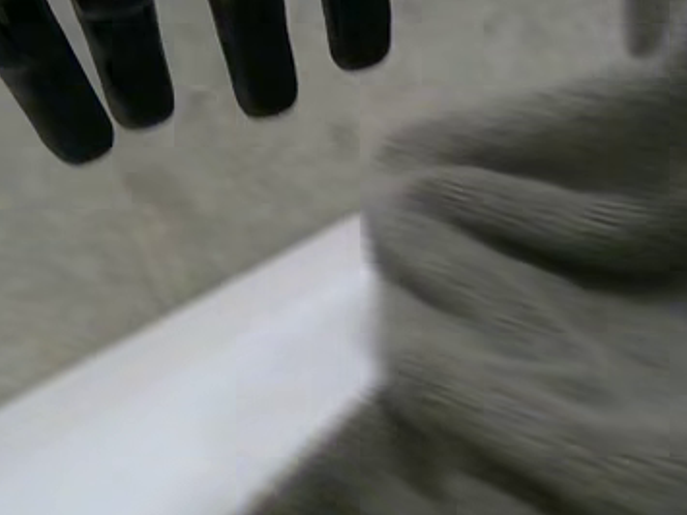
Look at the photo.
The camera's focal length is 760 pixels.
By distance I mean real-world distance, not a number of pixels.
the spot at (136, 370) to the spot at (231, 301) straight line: 103 millimeters.
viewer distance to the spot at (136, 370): 536 millimeters.
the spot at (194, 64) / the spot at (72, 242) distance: 179 millimeters.
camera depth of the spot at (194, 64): 649 millimeters.
